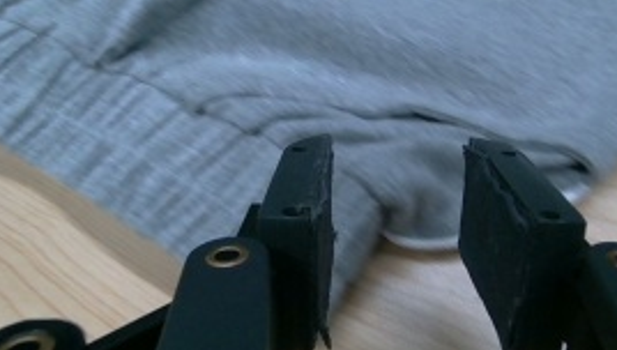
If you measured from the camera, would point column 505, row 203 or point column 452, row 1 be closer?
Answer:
Point column 505, row 203.
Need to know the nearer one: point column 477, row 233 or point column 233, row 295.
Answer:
Point column 233, row 295.
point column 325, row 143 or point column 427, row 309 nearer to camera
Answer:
Point column 325, row 143.
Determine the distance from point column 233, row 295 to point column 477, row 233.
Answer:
About 5.0 cm.
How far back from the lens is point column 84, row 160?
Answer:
About 16.5 cm.
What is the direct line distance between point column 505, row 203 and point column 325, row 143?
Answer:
About 3.7 cm.
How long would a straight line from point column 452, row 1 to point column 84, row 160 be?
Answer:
About 14.2 cm.
